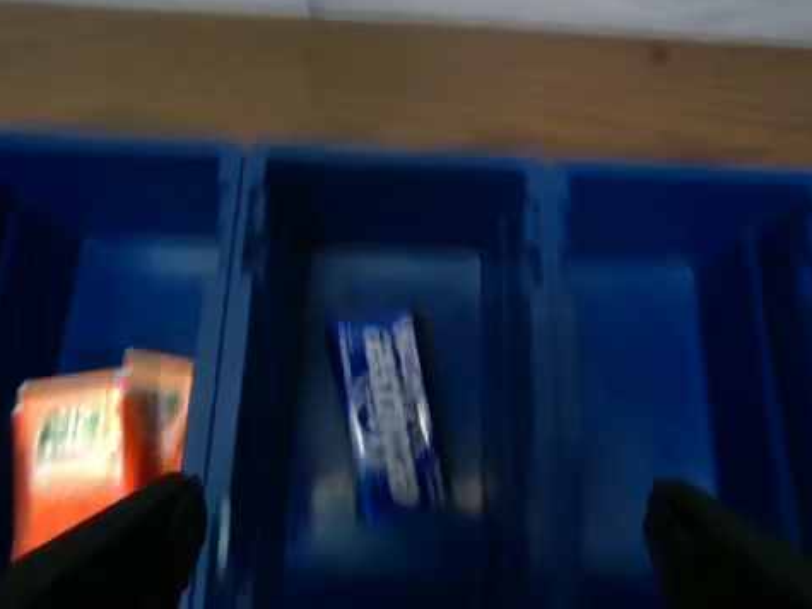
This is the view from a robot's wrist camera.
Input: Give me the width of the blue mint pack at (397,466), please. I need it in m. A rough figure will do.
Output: My estimate is 0.03 m.
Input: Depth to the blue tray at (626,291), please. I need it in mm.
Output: Its depth is about 263 mm.
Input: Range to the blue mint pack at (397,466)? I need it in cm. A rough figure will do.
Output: Estimated at 22 cm.
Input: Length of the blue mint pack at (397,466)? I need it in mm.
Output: 79 mm, roughly.
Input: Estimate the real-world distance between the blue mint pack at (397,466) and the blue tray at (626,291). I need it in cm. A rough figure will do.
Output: It's about 13 cm.
